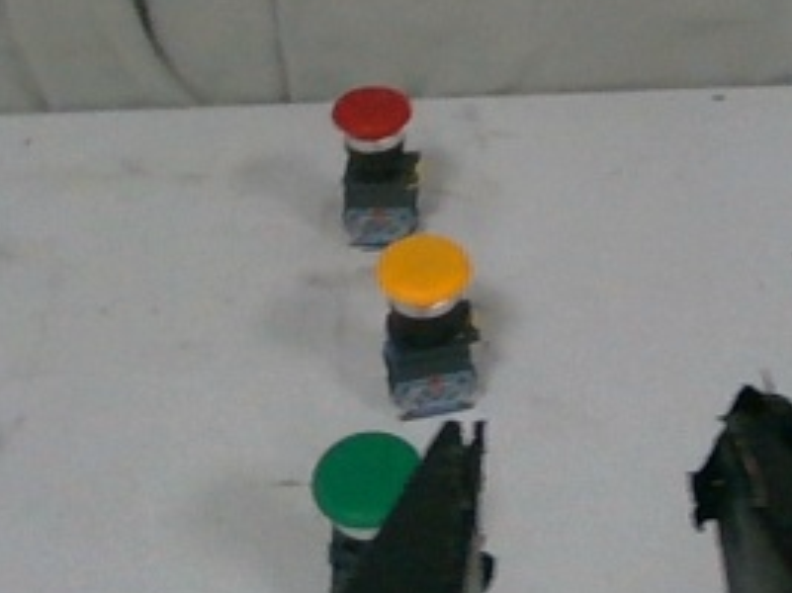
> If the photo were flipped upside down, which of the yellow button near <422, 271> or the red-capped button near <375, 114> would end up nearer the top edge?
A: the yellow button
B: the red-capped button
A
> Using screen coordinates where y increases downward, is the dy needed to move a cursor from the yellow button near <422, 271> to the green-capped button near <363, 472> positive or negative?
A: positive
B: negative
A
